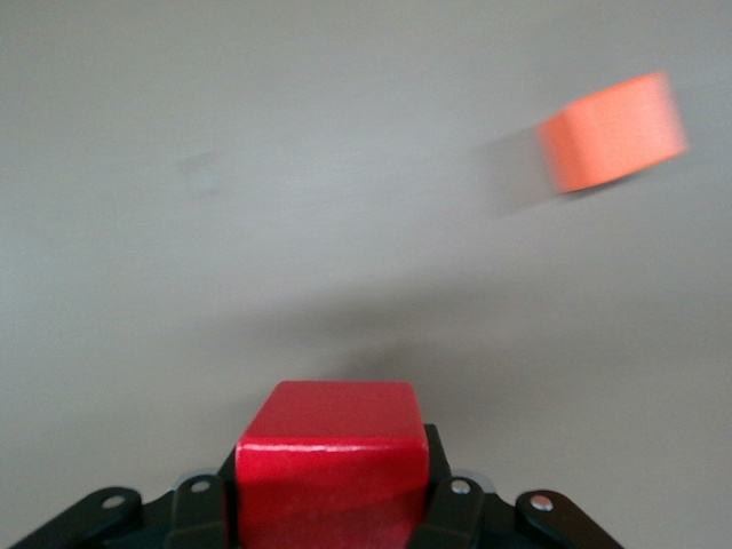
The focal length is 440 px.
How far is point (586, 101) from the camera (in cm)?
25.6
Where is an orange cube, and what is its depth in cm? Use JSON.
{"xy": [623, 128], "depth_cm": 25.7}
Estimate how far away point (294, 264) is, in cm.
30.0
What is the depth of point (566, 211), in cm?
30.1
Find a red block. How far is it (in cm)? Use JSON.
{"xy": [334, 456], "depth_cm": 11.9}
